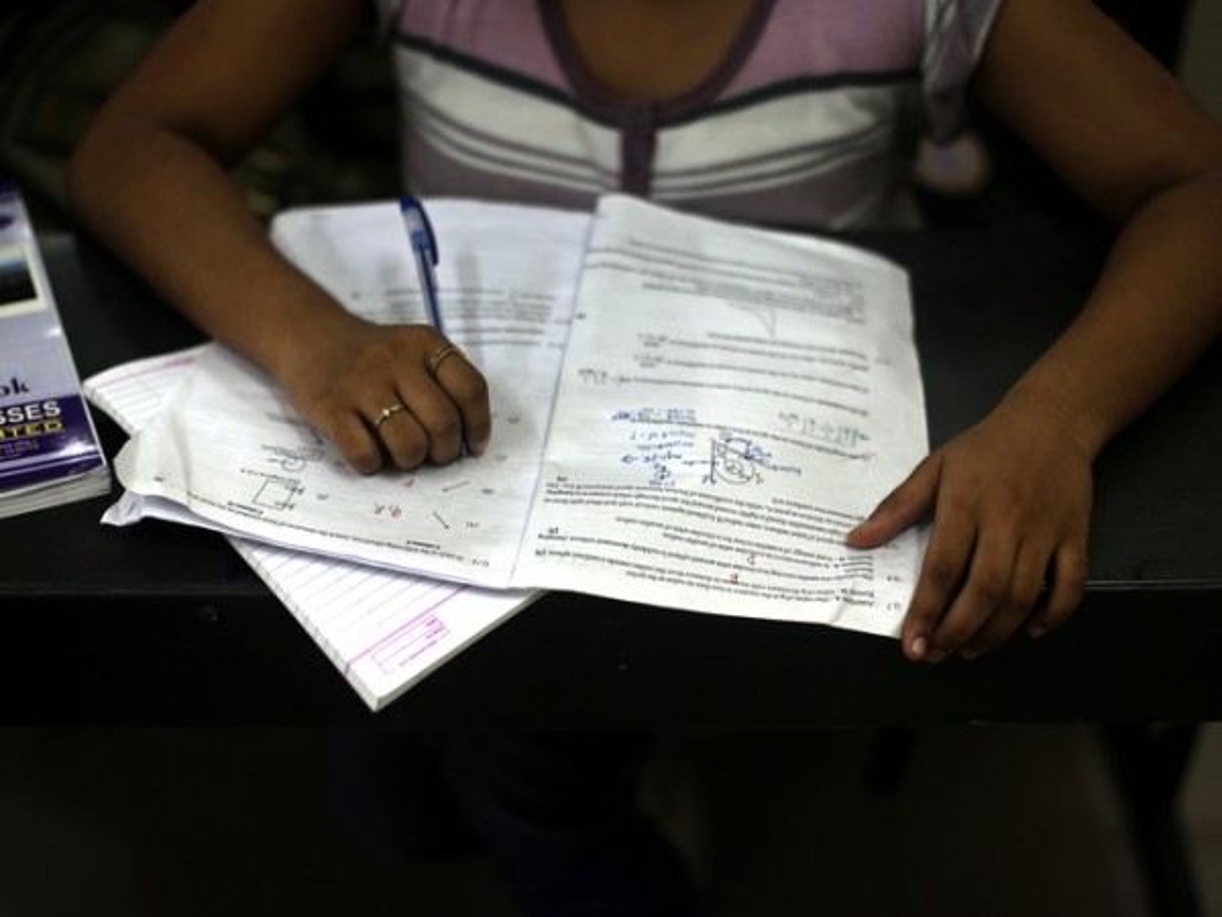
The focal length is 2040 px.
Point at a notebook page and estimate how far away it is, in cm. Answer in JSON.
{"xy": [332, 589], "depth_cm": 94.3}
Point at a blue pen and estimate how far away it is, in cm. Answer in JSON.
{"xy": [424, 257], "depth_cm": 105.3}
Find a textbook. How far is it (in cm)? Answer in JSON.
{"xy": [593, 416], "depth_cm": 102.4}
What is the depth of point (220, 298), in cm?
106.3
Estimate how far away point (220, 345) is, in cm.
107.5
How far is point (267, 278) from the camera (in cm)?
106.5
